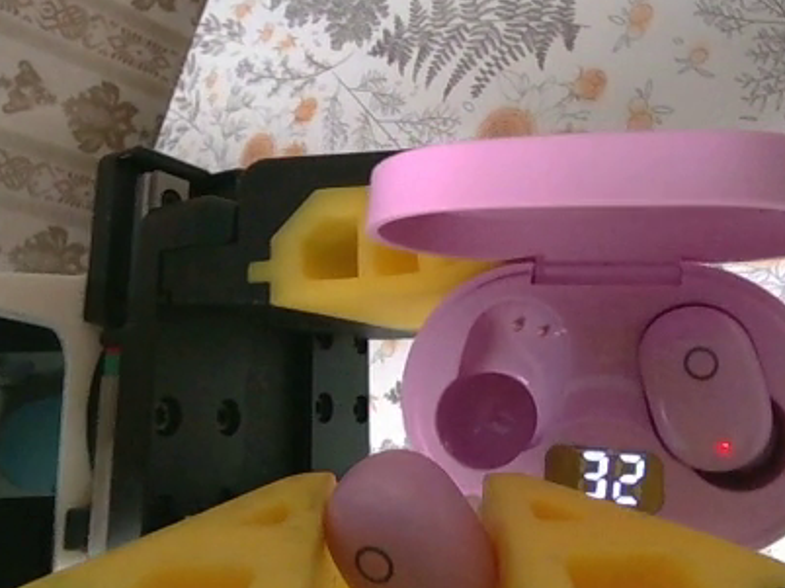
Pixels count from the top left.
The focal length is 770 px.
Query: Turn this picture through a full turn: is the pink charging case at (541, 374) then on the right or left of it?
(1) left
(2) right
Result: 2
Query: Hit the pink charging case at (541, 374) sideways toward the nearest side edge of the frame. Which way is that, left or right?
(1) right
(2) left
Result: 1
